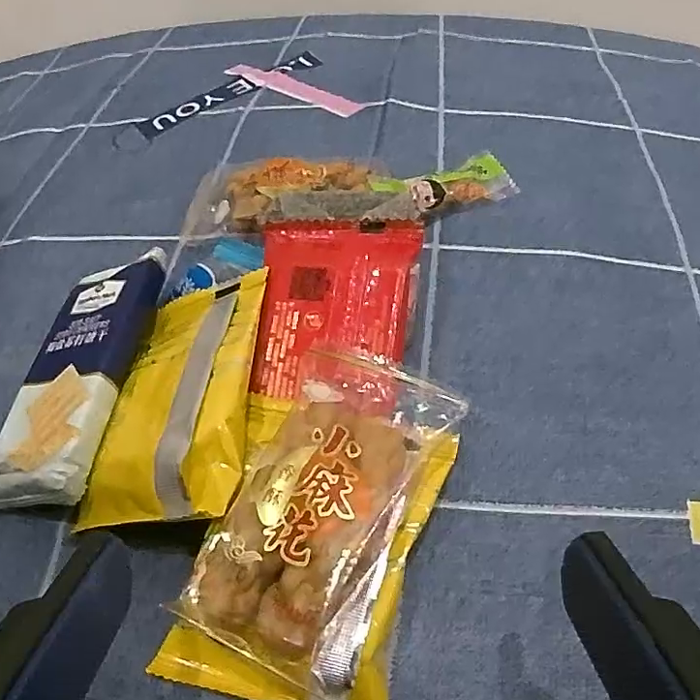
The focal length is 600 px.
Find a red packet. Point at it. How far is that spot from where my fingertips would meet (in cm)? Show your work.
Where the fingertips would meet: pixel (350, 539), depth ≈ 12.9 cm
Red packet: pixel (341, 283), depth ≈ 21.4 cm
Ahead = object depth − fingertip depth = 21.4 − 12.9 = 8.5 cm
Right of the fingertips ≈ -0.3 cm
Down from the fingertips ≈ -7.0 cm
Straight-line distance = √(ahead² + right² + down²) = √(8.5² + (-0.3)² + (-7.0)²) = 11.0 cm
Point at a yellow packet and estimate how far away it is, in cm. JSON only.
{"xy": [168, 458], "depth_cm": 18.2}
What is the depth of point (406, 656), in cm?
16.9
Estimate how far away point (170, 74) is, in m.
0.412
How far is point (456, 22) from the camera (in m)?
0.424
